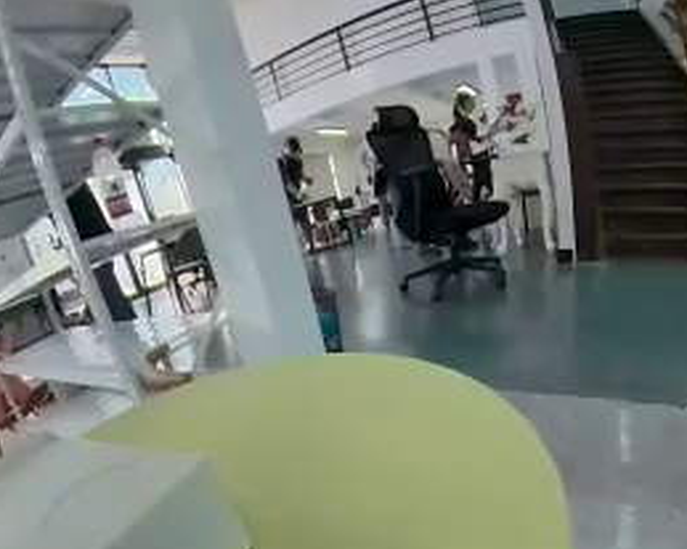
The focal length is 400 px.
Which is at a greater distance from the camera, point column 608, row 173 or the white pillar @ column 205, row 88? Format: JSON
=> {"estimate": "point column 608, row 173"}
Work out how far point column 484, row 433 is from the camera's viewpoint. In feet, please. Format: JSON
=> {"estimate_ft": 1.0}
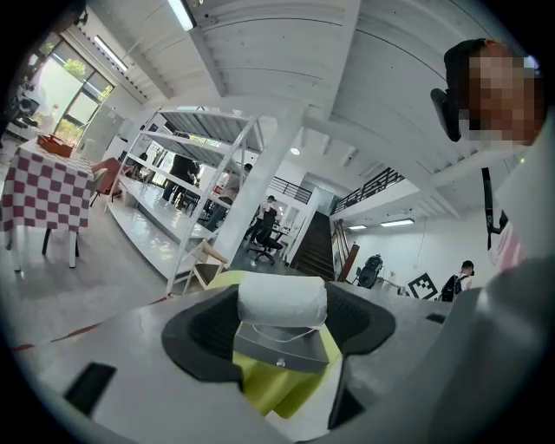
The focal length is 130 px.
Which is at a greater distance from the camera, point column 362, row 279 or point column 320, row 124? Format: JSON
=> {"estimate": "point column 362, row 279"}
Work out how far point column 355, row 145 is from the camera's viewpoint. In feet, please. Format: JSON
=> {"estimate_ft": 5.5}
